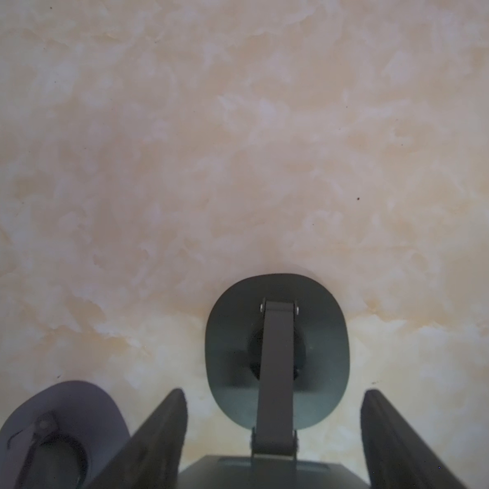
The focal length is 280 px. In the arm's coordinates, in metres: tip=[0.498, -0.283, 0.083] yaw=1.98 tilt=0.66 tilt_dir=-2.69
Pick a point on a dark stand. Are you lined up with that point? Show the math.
Dark stand: at (275, 343)
Where the gripper would land if lowered straight down: (271, 400)
Offset right in the image ≈ 0.001 m
Offset up in the image ≈ 0.016 m
Image right, in the arm's axes = (cos(yaw), sin(yaw)) = (cos(1.98), sin(1.98)) = (-0.398, 0.917)
Image up, in the arm's axes = (-sin(yaw), cos(yaw)) = (-0.917, -0.398)
Move = offset right × image right + offset up × image up = 0.001 × (-0.398, 0.917) + 0.016 × (-0.917, -0.398) = (-0.015, -0.005) m
Target = tip + move = (0.498, -0.283) + (-0.015, -0.005) = (0.483, -0.288) m
Length of the move = √((-0.015)² + (-0.005)²) = 0.016 m
Lined up (within 0.02 m)? 0.016 < 0.02, so yes
